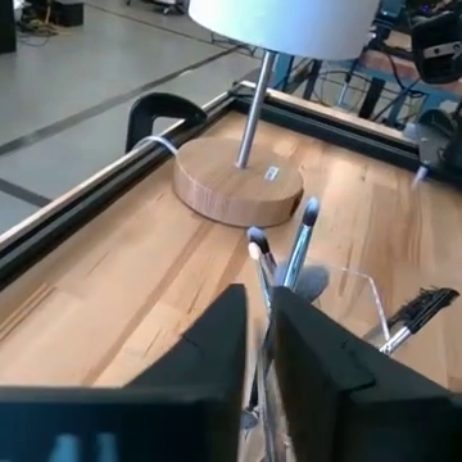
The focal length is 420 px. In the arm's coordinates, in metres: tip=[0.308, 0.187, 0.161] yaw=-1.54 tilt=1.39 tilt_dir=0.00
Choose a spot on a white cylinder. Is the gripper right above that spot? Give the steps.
White cylinder: at (317, 30)
Spot straight below the gripper: below the image
Offset right in the image ≈ 0.049 m
Offset up in the image ≈ 0.266 m
Image right, in the arm's axes = (cos(yaw), sin(yaw)) = (cos(-1.54), sin(-1.54)) = (0.031, -1.000)
Image up, in the arm's axes = (-sin(yaw), cos(yaw)) = (1.000, 0.031)
Move = offset right × image right + offset up × image up = 0.049 × (0.031, -1.000) + 0.266 × (1.000, 0.031) = (0.268, -0.041) m
New position = tip + move = (0.308, 0.187) + (0.268, -0.041) = (0.576, 0.146) m
Distance to move = √(0.268² + (-0.041)²) = 0.271 m
Lined up (within 0.02 m)? 0.271 ≥ 0.02, so no
